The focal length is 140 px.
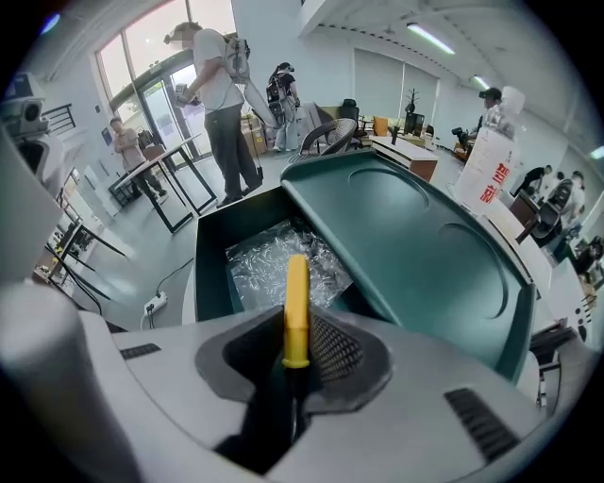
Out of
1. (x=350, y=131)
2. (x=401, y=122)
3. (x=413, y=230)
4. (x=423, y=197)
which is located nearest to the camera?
(x=413, y=230)

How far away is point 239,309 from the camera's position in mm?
125

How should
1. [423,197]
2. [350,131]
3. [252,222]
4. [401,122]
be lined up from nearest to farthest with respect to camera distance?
1. [423,197]
2. [252,222]
3. [350,131]
4. [401,122]

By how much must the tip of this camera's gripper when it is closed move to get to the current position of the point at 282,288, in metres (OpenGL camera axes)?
(-0.010, 0.003, -0.027)

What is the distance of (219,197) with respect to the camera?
1589 mm

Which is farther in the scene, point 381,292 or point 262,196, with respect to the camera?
point 262,196

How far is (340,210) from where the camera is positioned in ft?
0.363

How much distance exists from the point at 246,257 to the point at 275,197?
0.251 feet

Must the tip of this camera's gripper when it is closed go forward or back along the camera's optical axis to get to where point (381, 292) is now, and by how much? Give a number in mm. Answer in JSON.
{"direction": "back", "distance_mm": 39}

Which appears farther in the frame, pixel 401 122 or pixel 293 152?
pixel 401 122

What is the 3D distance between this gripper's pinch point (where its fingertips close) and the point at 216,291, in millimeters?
68

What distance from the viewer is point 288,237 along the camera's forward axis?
17.0cm

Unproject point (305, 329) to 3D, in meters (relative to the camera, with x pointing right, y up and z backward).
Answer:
(0.004, -0.073, -0.100)

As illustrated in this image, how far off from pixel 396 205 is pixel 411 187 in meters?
0.043

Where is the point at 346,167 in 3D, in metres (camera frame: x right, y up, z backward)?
(0.055, 0.082, -0.152)

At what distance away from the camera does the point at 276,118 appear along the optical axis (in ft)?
6.609

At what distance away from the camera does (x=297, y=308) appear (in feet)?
0.344

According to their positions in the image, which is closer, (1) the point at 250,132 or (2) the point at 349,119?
(2) the point at 349,119

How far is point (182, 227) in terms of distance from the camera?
1295mm

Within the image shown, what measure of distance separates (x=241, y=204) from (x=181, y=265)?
1293 millimetres

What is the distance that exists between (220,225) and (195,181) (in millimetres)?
2620

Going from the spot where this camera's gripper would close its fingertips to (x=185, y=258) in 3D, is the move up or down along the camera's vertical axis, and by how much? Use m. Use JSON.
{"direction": "down", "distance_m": 0.127}

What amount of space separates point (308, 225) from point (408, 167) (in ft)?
4.235

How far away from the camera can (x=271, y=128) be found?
233.2 cm

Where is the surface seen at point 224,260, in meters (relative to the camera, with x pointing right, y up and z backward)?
(-0.090, -0.028, -0.157)

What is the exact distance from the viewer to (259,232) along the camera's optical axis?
0.583 feet

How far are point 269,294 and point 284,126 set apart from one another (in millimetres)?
2861
